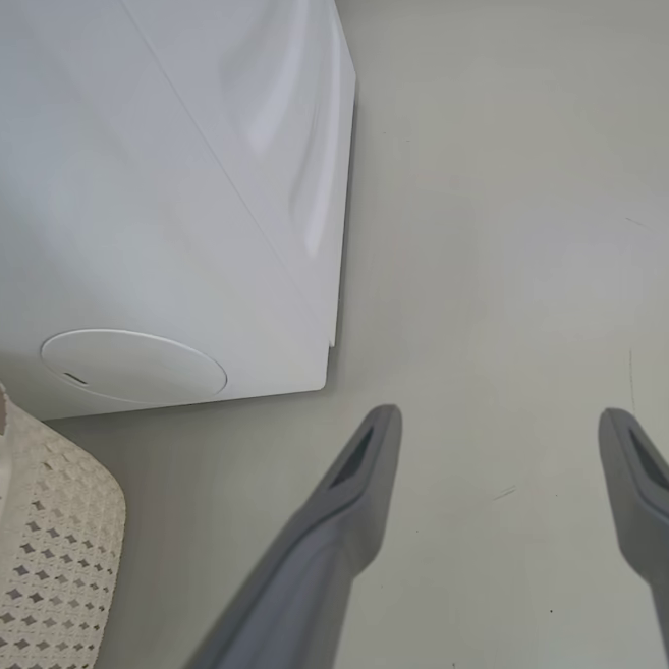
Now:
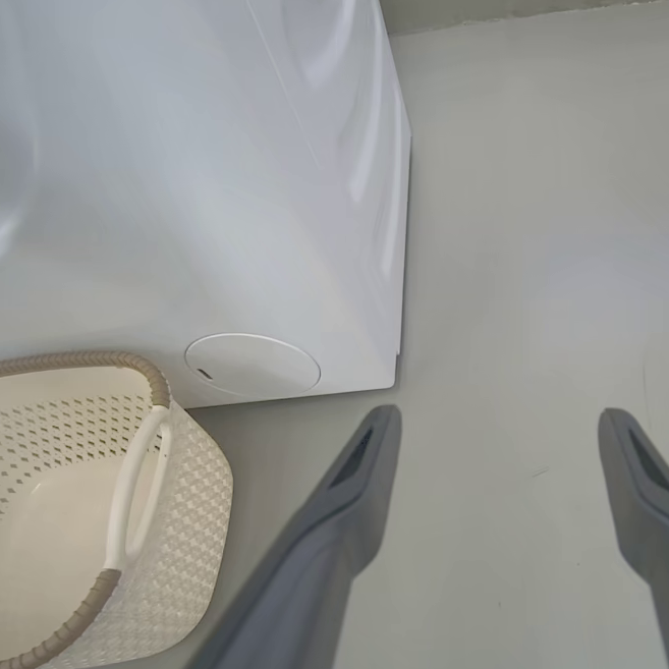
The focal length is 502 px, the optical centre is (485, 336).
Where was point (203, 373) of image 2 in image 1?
[71, 376]
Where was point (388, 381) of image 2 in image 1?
[319, 381]
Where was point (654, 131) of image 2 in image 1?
[638, 81]
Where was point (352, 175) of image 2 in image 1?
[255, 116]
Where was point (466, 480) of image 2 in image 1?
[414, 506]
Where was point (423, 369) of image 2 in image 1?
[363, 365]
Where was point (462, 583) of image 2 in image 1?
[408, 642]
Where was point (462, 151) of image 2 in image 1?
[416, 102]
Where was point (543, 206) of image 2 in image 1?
[510, 166]
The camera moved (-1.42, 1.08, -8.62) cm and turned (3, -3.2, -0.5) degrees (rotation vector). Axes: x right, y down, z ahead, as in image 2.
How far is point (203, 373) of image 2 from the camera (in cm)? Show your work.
Match in image 1: (71, 376)
Lens distortion: too large to triangulate
Depth by eye: about 42.6 cm
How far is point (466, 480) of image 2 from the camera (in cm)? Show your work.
Match in image 1: (414, 506)
Lens distortion: small
Without the rotation = (414, 506) rotated by (-3, 3.2, 0.5) degrees = (440, 534)
Parallax in y = 534 - 480 = 54 px
Pixels from centre = 534 - 336 = 198 px
Depth = (focal length * move down - pixels from centre * move ahead) / parallax = (502 * 1.08 - 198 * (-8.62)) / 54 = (542.16 - (-1706.76)) / 54 = 2248.92 / 54 = 41.6 cm
